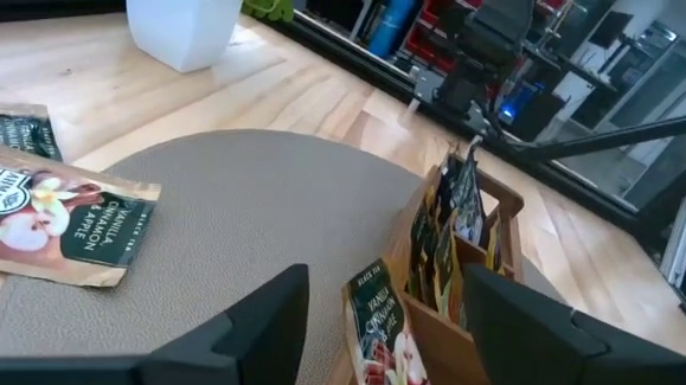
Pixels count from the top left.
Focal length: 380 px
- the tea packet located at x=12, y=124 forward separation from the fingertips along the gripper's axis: 4.3 in
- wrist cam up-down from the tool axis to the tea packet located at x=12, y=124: up 1.3 in
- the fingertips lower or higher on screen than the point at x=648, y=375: higher
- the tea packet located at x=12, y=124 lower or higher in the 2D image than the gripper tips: higher
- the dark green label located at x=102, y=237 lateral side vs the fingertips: left
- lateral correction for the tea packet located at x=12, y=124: left
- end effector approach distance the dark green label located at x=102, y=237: 2.4 in
